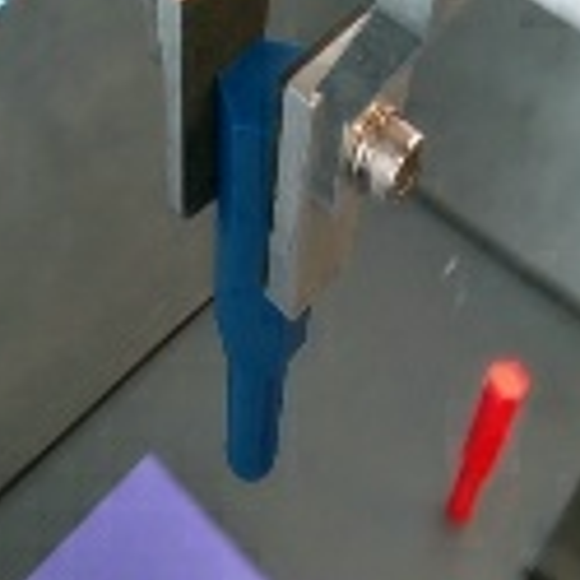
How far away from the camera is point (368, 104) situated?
112 millimetres

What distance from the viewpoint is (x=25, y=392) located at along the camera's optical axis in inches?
18.16

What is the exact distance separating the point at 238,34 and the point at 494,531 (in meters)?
0.410

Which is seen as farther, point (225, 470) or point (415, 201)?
point (415, 201)

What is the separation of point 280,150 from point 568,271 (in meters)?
0.554

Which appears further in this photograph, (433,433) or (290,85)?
(433,433)

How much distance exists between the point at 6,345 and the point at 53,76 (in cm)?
14.3

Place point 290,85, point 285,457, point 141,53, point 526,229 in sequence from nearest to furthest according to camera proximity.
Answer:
point 290,85, point 285,457, point 141,53, point 526,229

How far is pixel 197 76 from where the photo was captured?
0.137 meters

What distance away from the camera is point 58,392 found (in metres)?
0.477

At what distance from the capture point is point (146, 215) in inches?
21.09

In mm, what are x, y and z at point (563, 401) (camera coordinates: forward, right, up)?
(567, 204, -64)

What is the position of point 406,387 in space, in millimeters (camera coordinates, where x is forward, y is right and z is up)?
(552, 85, -55)

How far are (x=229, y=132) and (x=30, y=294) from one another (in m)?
0.369

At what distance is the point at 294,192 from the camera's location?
0.123 meters

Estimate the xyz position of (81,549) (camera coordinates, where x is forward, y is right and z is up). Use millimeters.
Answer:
(379, -113, -106)

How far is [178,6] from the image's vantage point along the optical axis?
12.6 cm

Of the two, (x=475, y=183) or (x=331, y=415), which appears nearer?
(x=331, y=415)

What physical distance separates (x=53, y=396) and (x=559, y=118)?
449 millimetres

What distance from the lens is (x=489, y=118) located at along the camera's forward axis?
2.189ft

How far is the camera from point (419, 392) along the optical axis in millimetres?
552

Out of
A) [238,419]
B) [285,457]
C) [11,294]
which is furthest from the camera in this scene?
[285,457]

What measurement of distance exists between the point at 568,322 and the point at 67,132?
41.0 centimetres
